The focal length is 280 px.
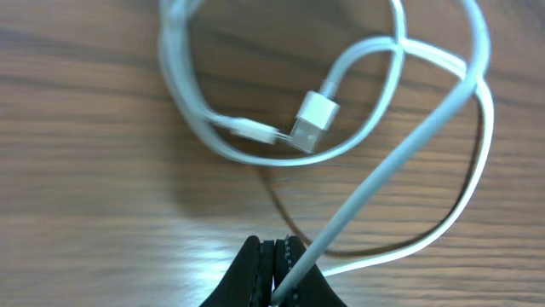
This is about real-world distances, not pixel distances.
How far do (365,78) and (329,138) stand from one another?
3.3 cm

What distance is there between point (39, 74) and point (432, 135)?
0.182 meters

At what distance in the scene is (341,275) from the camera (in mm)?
138

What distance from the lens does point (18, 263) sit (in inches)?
4.90

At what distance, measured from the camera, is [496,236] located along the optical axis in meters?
0.144

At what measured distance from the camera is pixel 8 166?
0.396 feet

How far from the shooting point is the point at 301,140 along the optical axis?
0.428 ft

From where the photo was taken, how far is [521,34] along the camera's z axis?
0.135m

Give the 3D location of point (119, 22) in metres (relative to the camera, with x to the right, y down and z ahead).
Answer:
(-0.068, -0.057, 0.119)

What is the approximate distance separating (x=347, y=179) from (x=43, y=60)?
14.6 cm

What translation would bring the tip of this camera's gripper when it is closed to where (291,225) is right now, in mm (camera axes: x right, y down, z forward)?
(9, 1, 39)

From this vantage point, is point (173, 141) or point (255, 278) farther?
point (173, 141)

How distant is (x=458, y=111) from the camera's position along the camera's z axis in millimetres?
136

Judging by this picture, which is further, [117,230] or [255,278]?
[117,230]

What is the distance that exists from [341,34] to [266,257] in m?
0.104

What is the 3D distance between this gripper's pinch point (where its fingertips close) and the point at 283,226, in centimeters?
3.9

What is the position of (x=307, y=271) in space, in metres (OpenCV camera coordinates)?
(0.008, 0.029, 0.068)

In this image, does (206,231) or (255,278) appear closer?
(255,278)

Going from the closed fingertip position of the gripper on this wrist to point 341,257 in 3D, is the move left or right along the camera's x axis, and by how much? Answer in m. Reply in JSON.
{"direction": "right", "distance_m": 0.034}

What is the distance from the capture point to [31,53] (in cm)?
11.8

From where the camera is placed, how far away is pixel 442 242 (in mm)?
141

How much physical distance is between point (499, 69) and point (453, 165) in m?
0.053

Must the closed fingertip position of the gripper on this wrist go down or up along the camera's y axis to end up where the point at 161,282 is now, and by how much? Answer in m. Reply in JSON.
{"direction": "down", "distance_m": 0.027}

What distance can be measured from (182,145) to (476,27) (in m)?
0.152

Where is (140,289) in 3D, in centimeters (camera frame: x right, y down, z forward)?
(-6.4, 6.4, 13.0)
